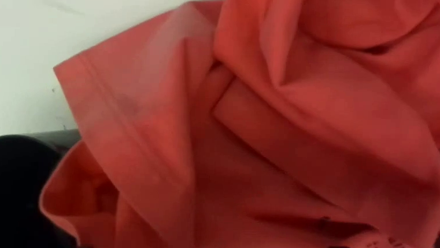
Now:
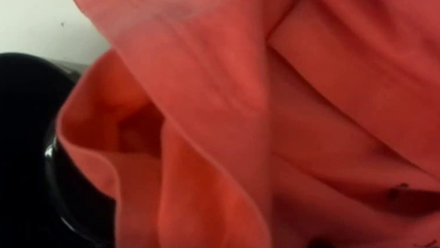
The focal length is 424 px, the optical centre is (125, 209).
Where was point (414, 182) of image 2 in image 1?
[332, 215]
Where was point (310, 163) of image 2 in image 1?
[250, 207]
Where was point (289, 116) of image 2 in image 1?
[232, 172]
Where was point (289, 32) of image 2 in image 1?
[226, 108]
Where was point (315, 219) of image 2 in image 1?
out of view
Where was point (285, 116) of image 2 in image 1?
[229, 172]
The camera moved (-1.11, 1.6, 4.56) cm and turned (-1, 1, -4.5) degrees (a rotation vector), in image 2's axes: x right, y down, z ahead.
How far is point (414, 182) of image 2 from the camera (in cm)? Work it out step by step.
In image 1: (332, 215)
Lens distortion: small
Without the rotation = (332, 215) rotated by (1, -1, 4.5) degrees = (322, 223)
Shift in x = 322 - 414 = -92 px
Pixels from centre = 322 - 125 = 197 px
Depth = (focal length × move right - pixels from centre × move ahead) / shift = (424 × (-1.11) - 197 × 4.56) / (-92) = (-470.64 - 898.32) / (-92) = -1368.96 / (-92) = 14.9 cm
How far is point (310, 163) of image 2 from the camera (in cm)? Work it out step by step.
In image 1: (250, 207)
Lens distortion: small
Without the rotation = (250, 207) rotated by (1, -1, 4.5) degrees = (242, 209)
Shift in x = 242 - 310 = -68 px
Pixels from centre = 242 - 125 = 117 px
Depth = (focal length × move right - pixels from centre × move ahead) / shift = (424 × (-1.11) - 117 × 4.56) / (-68) = (-470.64 - 533.52) / (-68) = -1004.16 / (-68) = 14.8 cm
